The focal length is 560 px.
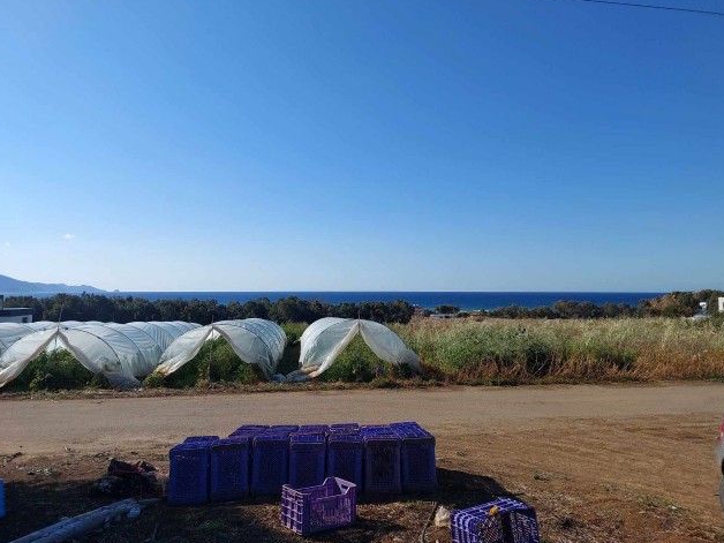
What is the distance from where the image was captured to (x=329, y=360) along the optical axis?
56.6ft

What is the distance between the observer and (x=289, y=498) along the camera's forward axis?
5555mm

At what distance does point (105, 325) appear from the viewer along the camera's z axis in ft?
71.2

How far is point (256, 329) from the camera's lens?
2022 cm

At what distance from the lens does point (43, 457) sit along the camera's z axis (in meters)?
8.72

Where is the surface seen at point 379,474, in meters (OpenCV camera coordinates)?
(0.21, 2.38, 6.60)

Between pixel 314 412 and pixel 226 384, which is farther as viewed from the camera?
pixel 226 384

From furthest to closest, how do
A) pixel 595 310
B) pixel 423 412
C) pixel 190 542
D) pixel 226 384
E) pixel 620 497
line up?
1. pixel 595 310
2. pixel 226 384
3. pixel 423 412
4. pixel 620 497
5. pixel 190 542

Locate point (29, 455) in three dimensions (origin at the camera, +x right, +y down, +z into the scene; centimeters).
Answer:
(-524, 291, 885)

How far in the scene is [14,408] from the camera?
1323 centimetres

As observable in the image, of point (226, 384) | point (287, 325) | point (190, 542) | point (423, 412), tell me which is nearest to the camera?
point (190, 542)

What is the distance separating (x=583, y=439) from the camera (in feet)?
32.9

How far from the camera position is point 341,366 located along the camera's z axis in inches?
673

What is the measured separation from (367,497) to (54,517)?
3.35 meters

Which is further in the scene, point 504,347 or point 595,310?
point 595,310

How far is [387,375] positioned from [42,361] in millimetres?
10247

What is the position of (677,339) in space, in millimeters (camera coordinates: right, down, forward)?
(11220, 2429, 20029)

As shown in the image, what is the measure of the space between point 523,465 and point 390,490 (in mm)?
2711

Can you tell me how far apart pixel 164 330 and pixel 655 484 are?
20499mm

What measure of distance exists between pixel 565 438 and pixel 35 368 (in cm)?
1459

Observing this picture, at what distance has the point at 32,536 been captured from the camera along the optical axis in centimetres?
510

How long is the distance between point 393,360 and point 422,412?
464 centimetres
